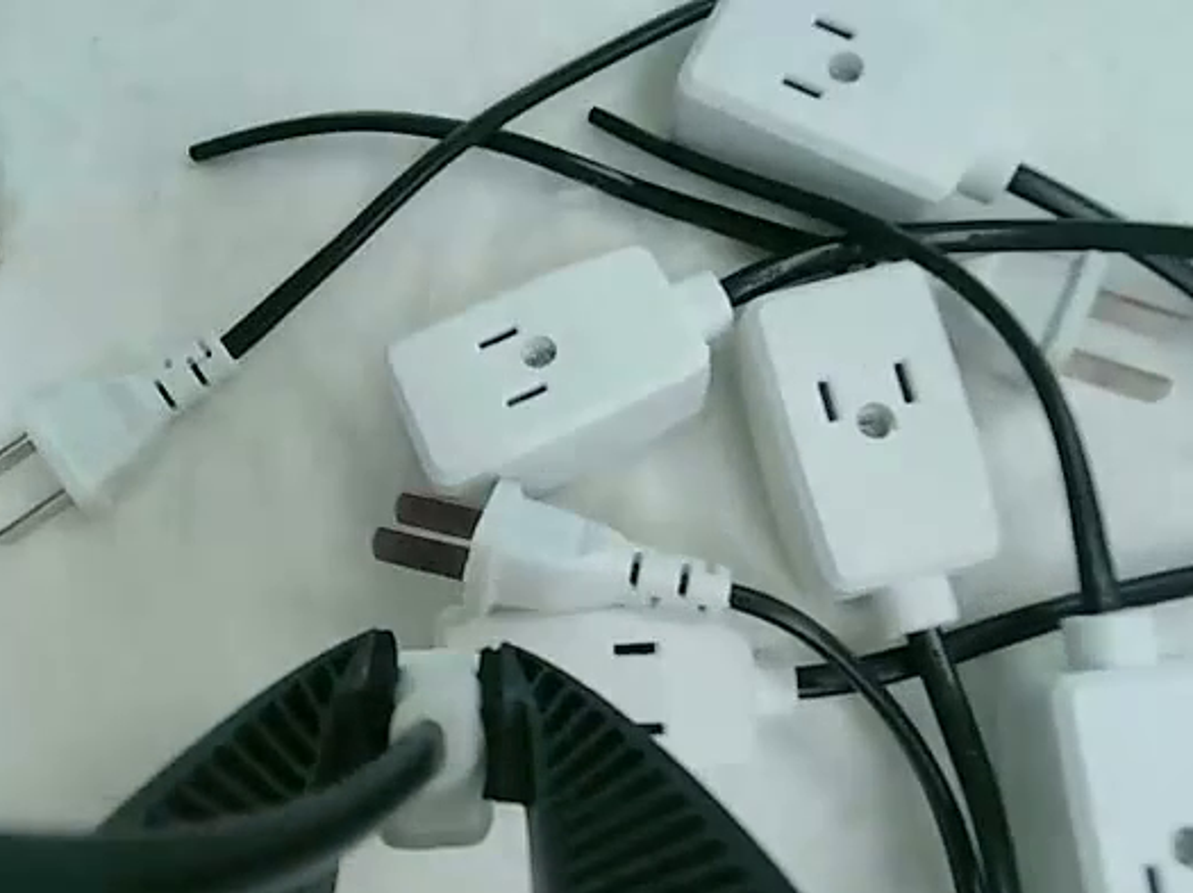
> Longest side of the white plug at (544, 385) — how long? No need to be exact.
2 in
> Estimate how far from the lens the two-prong plug at (523, 555) is. No need to be exact.
6 in
> I want to know how far the white plug at (544, 385) is from the two-prong plug at (523, 555). No need to be exact.
1 in
